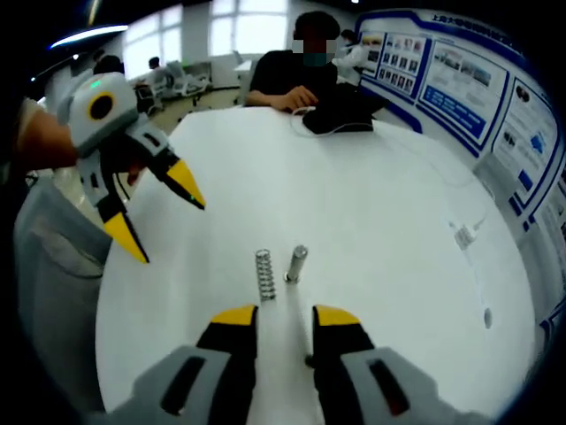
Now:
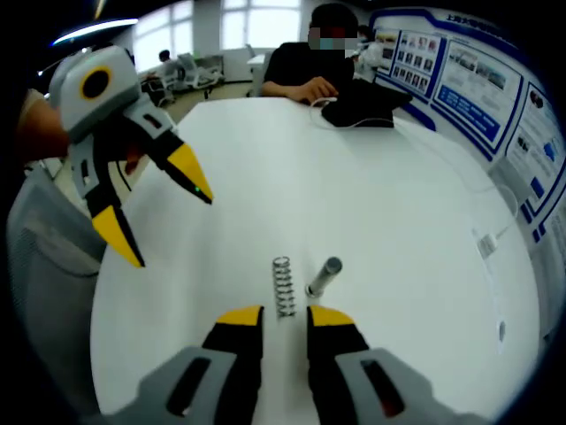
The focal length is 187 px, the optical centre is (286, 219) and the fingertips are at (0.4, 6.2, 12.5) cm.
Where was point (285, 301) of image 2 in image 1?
[266, 286]
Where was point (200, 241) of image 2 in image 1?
[196, 242]
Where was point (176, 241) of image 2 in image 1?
[174, 242]
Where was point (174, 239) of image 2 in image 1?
[173, 240]
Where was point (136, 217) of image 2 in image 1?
[138, 222]
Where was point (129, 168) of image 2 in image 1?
[131, 179]
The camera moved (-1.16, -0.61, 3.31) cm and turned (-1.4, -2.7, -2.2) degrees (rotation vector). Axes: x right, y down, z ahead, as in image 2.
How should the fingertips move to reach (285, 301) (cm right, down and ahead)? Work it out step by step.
In image 1: (266, 286)
Lens distortion: small
Corrected for the turn = (266, 286) rotated by (1.4, 2.7, 2.2) degrees = (273, 280)
Shift in y = 280 − 301 = -21 px
Pixels from centre = 280 − 219 = 61 px
Depth = (focal length × move down − pixels from centre × move ahead) / shift = (187 × (-0.61) − 61 × 3.31) / (-21) = (-114.07 − 201.91) / (-21) = -315.98 / (-21) = 15.0 cm
Right of the camera ≈ -0.1 cm
Down from the camera ≈ 7.0 cm
From the fingertips = (right, down, depth) − fingertips = (-0.1, 7.0, 15.0) − (0.4, 6.2, 12.5) = (-0.5, 0.8, 2.5) cm
If I closed now, would that point be between the fingertips? no
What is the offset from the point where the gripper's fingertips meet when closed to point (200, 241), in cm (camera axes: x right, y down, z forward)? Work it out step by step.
In image 1: (196, 242)
Lens distortion: small
Corrected for the turn = (196, 242) rotated by (1.4, 2.7, 2.2) degrees = (206, 234)
Shift in y = 234 − 241 = -7 px, too small to triangulate
Depth ≈ 17.4 cm
Right of the camera ≈ -8.7 cm
Down from the camera ≈ 2.2 cm
From the fingertips = (right, down, depth) − fingertips = (-8.7, 2.2, 17.4) − (0.4, 6.2, 12.5) = (-9.1, -4.0, 4.9) cm
If I closed now, would that point be between the fingertips? no
